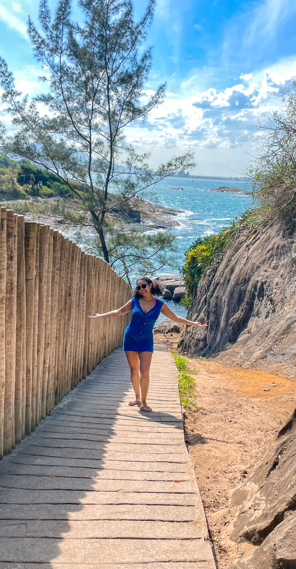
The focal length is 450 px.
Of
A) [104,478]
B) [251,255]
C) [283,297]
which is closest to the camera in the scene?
[104,478]

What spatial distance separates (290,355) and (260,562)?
20.1 feet

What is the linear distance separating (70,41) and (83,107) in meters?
2.21

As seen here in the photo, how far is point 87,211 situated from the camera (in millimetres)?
17703

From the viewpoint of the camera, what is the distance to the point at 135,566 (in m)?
2.37

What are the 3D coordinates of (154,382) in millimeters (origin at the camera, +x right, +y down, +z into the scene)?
(89, 1445, 6715)

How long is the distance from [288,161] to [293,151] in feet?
0.91

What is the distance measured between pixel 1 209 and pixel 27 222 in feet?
2.19

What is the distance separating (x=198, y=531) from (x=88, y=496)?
2.62 ft

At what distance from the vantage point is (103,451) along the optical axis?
386cm

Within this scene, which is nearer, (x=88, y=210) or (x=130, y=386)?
(x=130, y=386)

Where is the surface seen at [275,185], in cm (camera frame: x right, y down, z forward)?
(296, -232, 1057)

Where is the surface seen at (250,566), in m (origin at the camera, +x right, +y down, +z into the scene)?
(0.49, 1.36, 2.18)

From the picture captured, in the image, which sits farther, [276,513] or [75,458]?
[75,458]

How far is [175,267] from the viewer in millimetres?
18609

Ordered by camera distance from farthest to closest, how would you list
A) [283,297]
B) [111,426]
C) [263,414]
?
[283,297] → [263,414] → [111,426]

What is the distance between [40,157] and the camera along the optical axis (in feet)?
56.5

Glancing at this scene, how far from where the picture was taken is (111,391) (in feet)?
19.8

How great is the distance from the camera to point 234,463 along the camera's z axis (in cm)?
410

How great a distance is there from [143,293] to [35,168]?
77.8 feet

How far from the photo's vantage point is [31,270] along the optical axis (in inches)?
157

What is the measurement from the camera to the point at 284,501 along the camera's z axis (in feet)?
7.67
